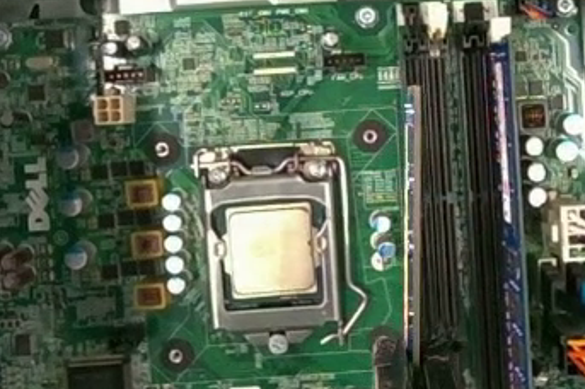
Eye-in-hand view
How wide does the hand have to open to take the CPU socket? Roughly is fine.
5 centimetres
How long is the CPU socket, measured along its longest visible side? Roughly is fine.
I make the CPU socket about 7 centimetres.
